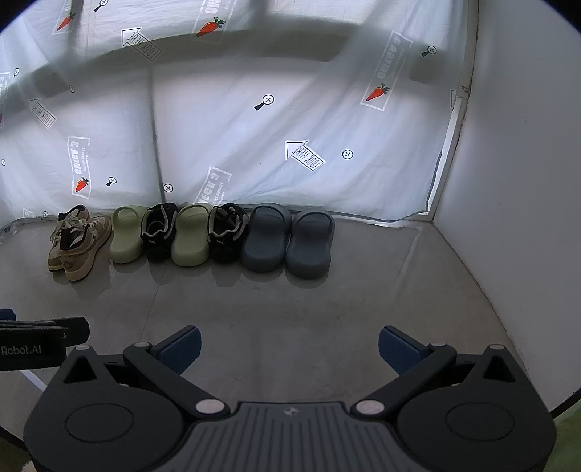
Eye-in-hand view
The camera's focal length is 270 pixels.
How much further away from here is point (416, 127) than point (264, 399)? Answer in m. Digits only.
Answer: 0.269
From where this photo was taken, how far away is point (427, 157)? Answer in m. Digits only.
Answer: 0.701
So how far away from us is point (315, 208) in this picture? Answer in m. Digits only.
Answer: 0.809
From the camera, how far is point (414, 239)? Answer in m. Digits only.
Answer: 0.763
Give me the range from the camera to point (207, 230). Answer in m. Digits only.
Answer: 0.644
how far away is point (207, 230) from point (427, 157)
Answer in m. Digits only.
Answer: 0.674
